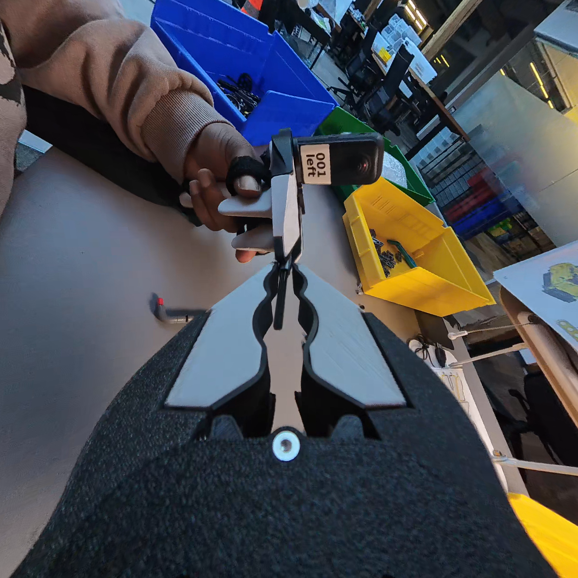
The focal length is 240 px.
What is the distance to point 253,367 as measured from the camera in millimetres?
73

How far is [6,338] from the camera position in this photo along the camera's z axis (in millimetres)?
153

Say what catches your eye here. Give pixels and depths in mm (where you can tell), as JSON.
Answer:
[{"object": "open booklet", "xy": [556, 297], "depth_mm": 289}, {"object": "yellow bin", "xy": [416, 250], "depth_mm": 634}, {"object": "thin black axle", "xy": [279, 300]}, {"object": "red pin", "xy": [160, 302], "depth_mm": 210}]

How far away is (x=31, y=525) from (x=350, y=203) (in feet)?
1.677

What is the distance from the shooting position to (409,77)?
10.201ft

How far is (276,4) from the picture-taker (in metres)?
1.830

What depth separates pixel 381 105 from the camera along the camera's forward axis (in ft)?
9.512

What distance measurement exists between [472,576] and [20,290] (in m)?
0.254

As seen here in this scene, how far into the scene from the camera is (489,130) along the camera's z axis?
168.09 inches

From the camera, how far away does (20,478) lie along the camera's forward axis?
0.131 m

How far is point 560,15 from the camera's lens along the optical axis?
382.4 cm

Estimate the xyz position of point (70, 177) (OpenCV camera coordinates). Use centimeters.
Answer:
(-20.4, -10.4, 22.6)

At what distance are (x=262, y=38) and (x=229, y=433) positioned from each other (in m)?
0.716

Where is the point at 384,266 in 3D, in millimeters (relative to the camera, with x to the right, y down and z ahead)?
(194, -45, 495)

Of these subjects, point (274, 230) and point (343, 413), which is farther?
point (274, 230)

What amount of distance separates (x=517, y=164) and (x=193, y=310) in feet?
17.633

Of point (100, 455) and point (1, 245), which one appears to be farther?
point (1, 245)

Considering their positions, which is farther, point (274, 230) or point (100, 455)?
point (274, 230)
